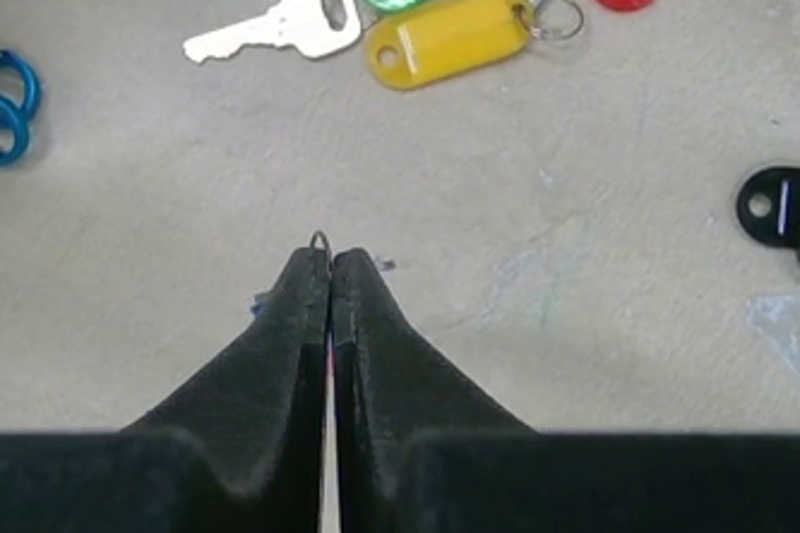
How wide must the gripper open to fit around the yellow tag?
21 mm
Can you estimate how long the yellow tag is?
49 mm
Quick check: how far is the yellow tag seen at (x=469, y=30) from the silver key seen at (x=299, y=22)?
50 mm
